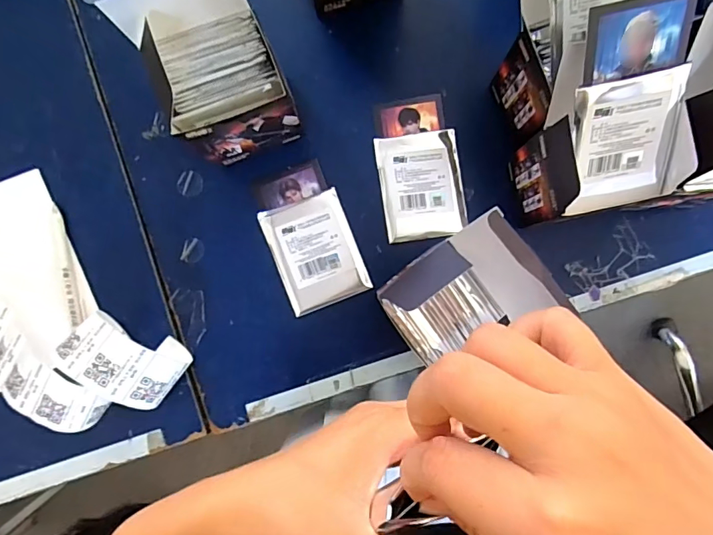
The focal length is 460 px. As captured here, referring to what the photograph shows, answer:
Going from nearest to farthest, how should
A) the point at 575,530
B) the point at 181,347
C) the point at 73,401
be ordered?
the point at 575,530 < the point at 73,401 < the point at 181,347

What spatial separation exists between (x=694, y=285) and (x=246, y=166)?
1.232 metres

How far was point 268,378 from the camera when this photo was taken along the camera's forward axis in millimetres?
460

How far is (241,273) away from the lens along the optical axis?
463 mm

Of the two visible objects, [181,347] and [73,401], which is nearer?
[73,401]

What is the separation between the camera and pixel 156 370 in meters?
0.416

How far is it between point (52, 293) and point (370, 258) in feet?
0.952

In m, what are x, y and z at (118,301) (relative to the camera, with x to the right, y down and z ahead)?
(-0.223, 0.032, 0.463)

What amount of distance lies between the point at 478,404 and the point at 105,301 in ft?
1.407

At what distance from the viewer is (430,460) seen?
5.60 inches

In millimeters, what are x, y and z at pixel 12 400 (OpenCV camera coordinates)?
(-284, 111, 415)

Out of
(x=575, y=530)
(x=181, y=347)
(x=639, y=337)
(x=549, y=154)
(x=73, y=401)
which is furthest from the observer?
(x=639, y=337)

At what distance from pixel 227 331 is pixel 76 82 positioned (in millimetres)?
281

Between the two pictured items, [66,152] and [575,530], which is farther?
[66,152]

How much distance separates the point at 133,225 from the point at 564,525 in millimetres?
454

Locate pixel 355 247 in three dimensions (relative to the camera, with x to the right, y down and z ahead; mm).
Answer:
(0, -20, 458)

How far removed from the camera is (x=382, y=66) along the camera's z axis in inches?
18.43

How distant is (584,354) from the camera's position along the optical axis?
0.154m

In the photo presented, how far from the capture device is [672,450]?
13.2 centimetres

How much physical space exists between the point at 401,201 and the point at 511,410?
1.122 ft

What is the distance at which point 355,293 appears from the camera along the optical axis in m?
0.459

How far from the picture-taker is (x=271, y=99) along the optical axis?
14.36 inches

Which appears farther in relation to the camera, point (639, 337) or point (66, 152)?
point (639, 337)
